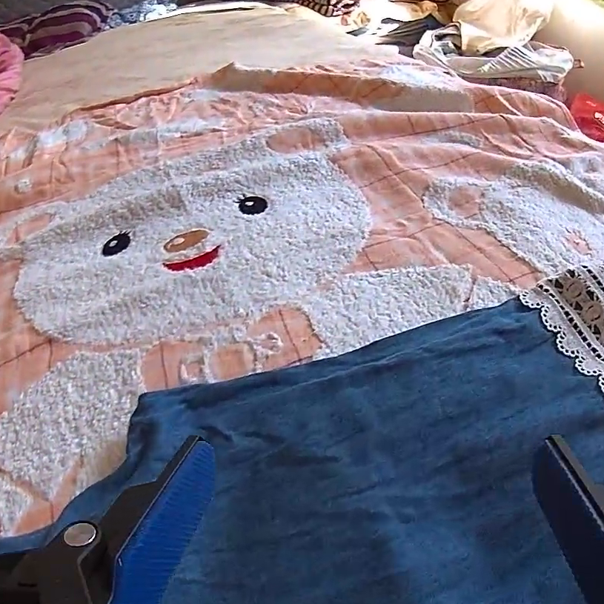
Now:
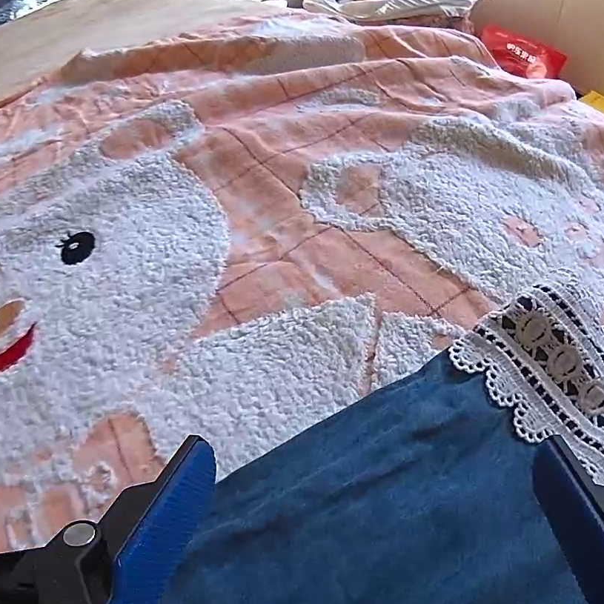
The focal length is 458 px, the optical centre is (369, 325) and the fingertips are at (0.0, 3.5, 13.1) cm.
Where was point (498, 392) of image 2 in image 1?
[548, 321]
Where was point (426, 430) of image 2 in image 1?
[501, 329]
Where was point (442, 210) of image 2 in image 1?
[523, 222]
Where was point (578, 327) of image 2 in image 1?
out of view
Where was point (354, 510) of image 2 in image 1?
[454, 363]
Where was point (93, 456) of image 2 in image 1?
[265, 329]
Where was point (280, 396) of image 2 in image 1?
[404, 312]
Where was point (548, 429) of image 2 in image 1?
[579, 350]
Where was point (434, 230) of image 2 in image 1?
[516, 234]
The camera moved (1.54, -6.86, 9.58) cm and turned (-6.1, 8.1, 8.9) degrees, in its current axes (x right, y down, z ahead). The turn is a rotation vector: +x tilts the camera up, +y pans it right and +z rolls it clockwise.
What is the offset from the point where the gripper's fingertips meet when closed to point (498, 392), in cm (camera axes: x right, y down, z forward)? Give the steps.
Match in image 1: (548, 321)
Lens distortion: small
Corrected for the turn = (548, 321) rotated by (6.1, -8.1, -8.9) degrees = (472, 251)
Disparity in y = 251 - 392 = -141 px
Pixels from centre = 251 - 325 = -74 px
Depth = (focal length * move down - pixels from centre * move ahead) / disparity = (458 * (-6.86) - (-74) * 9.58) / (-141) = (-3141.88 - (-708.92)) / (-141) = -2432.96 / (-141) = 17.3 cm
Right of the camera: about 5.0 cm
Down from the camera: about 2.6 cm
Offset = (right, down, depth) - fingertips = (5.0, 2.6, 17.3) - (0.0, 3.5, 13.1) = (5.0, -0.9, 4.2) cm
Would the fingertips close on that exact spot? no
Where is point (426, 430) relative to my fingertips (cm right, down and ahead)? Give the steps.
Match in image 1: (501, 329)
Lens distortion: small
Corrected for the turn = (501, 329) rotated by (6.1, -8.1, -8.9) degrees = (429, 266)
Disparity in y = 266 - 430 = -164 px
Pixels from centre = 266 - 325 = -59 px
Depth = (focal length * move down - pixels from centre * move ahead) / disparity = (458 * (-6.86) - (-59) * 9.58) / (-164) = (-3141.88 - (-565.22)) / (-164) = -2576.66 / (-164) = 15.7 cm
Right of the camera = (x - centre x) * depth / focal length = (426 - 369) * 15.7 / 458 = 2.0 cm
Down from the camera = (y - centre y) * depth / focal length = (430 - 325) * 15.7 / 458 = 3.6 cm
Offset = (right, down, depth) - fingertips = (2.0, 3.6, 15.7) - (0.0, 3.5, 13.1) = (2.0, 0.1, 2.6) cm
Would the fingertips close on that exact spot? no
